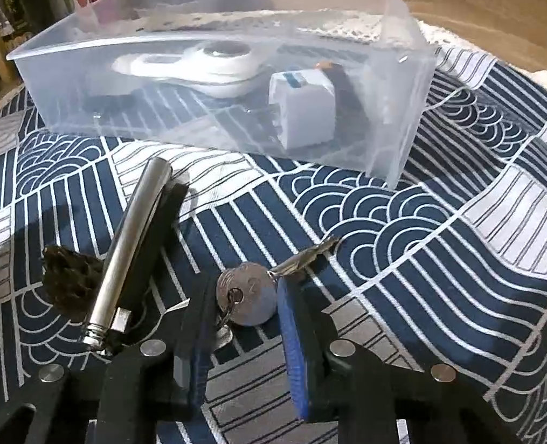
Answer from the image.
The surface at (112, 147) vs the surface at (2, 244): how much deeper into the scene is the first? Round it.
5 centimeters
The surface at (511, 83) vs the surface at (26, 275): how much deeper into the scene is the first? Round it.
9 centimeters
If I drew a straight line from the surface at (511, 83) to the surface at (112, 147), how long would it be? Round it.
34 centimeters
